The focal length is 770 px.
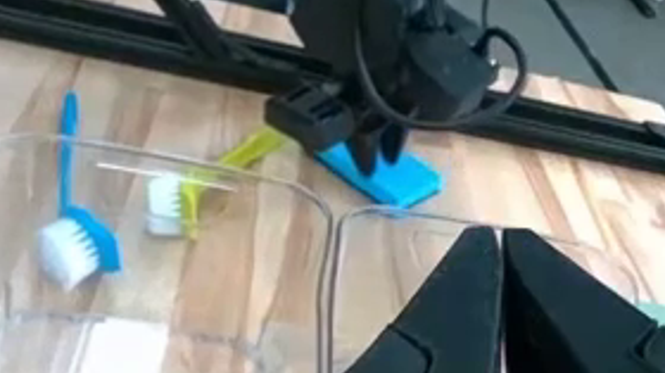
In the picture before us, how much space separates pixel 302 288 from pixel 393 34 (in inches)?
6.92

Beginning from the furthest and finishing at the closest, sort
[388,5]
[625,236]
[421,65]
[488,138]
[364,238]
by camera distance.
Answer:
[488,138] → [625,236] → [364,238] → [421,65] → [388,5]

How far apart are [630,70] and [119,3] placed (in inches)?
134.17

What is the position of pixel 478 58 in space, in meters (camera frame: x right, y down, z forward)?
(0.100, -0.087, 0.514)

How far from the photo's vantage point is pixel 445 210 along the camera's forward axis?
2.055 ft

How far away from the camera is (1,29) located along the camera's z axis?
0.68m

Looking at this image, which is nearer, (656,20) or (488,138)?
(488,138)

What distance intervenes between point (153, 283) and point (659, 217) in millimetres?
468

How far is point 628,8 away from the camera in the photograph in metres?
4.60

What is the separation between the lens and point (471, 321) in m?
0.08

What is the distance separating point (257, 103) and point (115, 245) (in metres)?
0.26

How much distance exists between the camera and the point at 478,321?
2.97 inches

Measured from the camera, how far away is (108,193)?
49.3cm

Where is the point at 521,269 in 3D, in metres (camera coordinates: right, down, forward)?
(0.022, 0.010, 0.089)

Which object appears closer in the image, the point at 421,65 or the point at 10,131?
the point at 421,65

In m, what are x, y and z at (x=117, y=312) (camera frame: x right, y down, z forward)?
(-0.119, 0.070, 0.462)

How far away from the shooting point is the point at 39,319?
1.461 feet

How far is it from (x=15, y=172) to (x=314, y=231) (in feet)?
0.69

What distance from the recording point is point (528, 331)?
3.31 inches

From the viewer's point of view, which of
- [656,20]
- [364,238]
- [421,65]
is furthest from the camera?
[656,20]

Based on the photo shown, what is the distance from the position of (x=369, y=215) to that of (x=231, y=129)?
0.14 metres

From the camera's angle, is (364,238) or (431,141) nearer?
(364,238)

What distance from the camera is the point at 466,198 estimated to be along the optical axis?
0.65 meters
